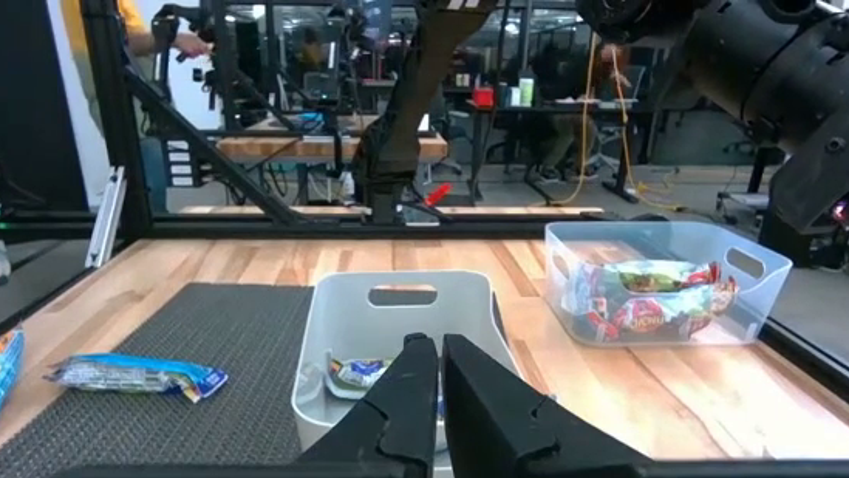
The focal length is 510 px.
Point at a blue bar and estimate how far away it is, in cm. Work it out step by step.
Pixel: (135, 373)
Opposite edges: (54, 366), (223, 386)
Apparent span = √((223 − 54)² + (386 − 366)²) = 170 px
Physical span ≈ 13.3 cm
Depth = focal length × physical span ÷ apparent span = 510 × 13.3 ÷ 170 = 39.9 cm
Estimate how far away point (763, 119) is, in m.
0.239
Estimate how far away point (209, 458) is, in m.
0.326
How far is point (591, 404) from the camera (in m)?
0.388
